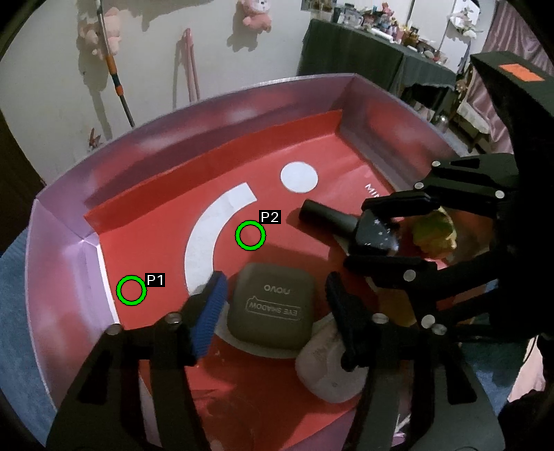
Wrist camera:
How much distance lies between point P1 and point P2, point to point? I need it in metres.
Around 0.099 m.
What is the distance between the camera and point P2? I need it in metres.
That's 0.152 m.
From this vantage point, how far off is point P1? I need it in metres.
Its depth is about 0.122 m.
